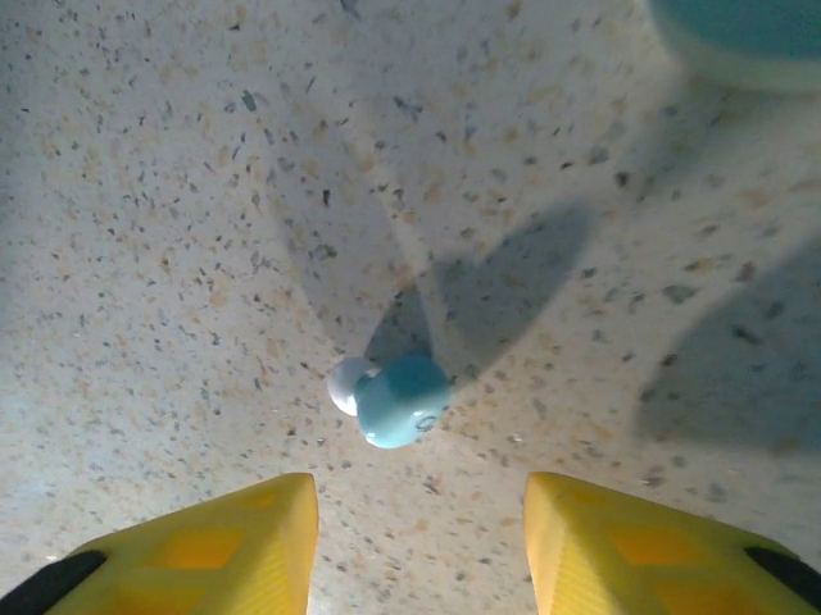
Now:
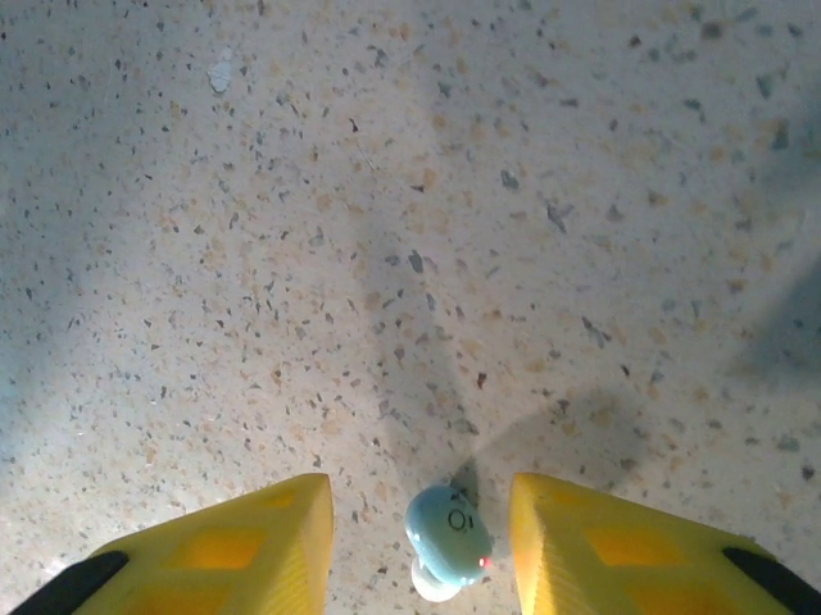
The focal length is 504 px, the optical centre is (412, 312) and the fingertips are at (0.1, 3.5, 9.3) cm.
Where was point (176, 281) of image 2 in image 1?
[68, 204]
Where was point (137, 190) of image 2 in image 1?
[20, 126]
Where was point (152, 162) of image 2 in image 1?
[25, 94]
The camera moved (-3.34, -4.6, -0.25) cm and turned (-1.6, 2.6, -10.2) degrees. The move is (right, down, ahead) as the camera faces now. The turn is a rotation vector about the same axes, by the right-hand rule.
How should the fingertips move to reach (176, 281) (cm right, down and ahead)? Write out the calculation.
In image 1: (68, 204)
Lens distortion: small
Without the rotation = (68, 204) rotated by (1.6, -2.6, 10.2) degrees = (58, 122)
Parallax in y = 122 − 281 = -159 px
Pixels from centre = 122 − 312 = -190 px
Depth = (focal length × move down − pixels from centre × move ahead) / parallax = (504 × (-4.6) − (-190) × (-0.25)) / (-159) = (-2318.4 − 47.5) / (-159) = -2365.9 / (-159) = 14.9 cm
Right of the camera = (x − centre x) × depth / focal length = (176 − 412) × 14.9 / 504 = -7.0 cm
Down from the camera = (y − centre y) × depth / focal length = (281 − 312) × 14.9 / 504 = -0.9 cm
Offset = (right, down, depth) − fingertips = (-7.0, -0.9, 14.9) − (0.1, 3.5, 9.3) = (-7.1, -4.4, 5.6) cm
Is that point where the fingertips would close? no
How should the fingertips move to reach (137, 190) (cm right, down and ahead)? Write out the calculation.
In image 1: (20, 126)
Lens distortion: small
Without the rotation = (20, 126) rotated by (1.6, -2.6, 10.2) degrees = (20, 31)
Parallax in y = 31 − 190 = -159 px
Pixels from centre = 31 − 312 = -281 px
Depth = (focal length × move down − pixels from centre × move ahead) / parallax = (504 × (-4.6) − (-281) × (-0.25)) / (-159) = (-2318.4 − 70.25) / (-159) = -2388.65 / (-159) = 15.0 cm
Right of the camera = (x − centre x) × depth / focal length = (137 − 412) × 15.0 / 504 = -8.2 cm
Down from the camera = (y − centre y) × depth / focal length = (190 − 312) × 15.0 / 504 = -3.6 cm
Offset = (right, down, depth) − fingertips = (-8.2, -3.6, 15.0) − (0.1, 3.5, 9.3) = (-8.3, -7.1, 5.7) cm
Is that point where the fingertips would close? no
